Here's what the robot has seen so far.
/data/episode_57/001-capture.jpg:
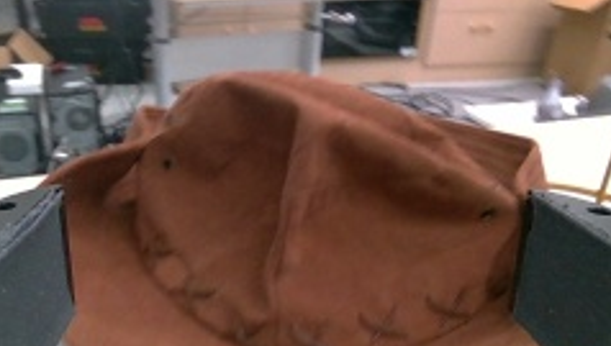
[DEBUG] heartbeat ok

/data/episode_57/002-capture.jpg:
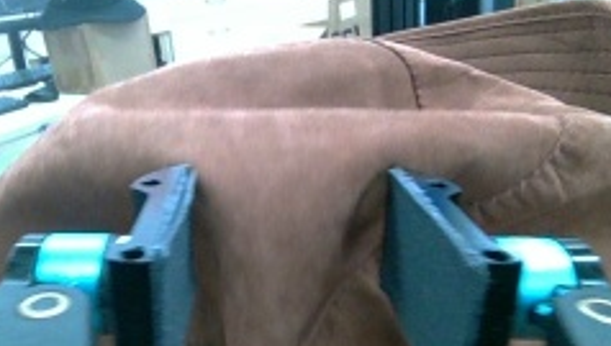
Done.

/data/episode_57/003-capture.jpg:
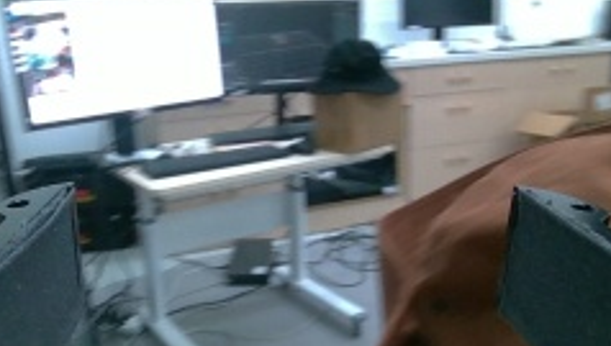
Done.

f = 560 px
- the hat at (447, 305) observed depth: 0.330 metres
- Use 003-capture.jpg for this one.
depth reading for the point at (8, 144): 2.606 metres
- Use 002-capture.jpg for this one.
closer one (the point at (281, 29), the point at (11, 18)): the point at (11, 18)
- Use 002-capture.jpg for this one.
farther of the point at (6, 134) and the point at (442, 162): the point at (6, 134)
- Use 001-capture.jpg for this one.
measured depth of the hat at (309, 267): 0.278 metres
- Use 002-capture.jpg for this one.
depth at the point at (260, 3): 3.006 metres
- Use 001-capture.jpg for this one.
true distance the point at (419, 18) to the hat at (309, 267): 2.896 metres
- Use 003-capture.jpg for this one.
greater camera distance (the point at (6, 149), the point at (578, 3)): the point at (578, 3)
